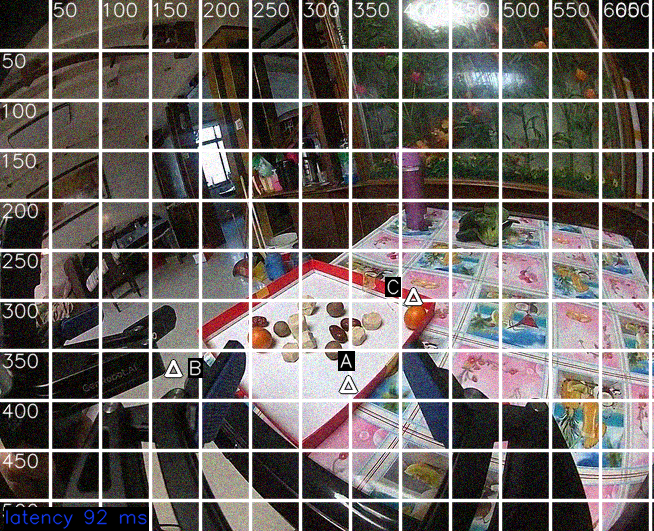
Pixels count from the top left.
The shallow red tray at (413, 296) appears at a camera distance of 13.7 inches.
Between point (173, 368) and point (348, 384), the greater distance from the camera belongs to point (173, 368).
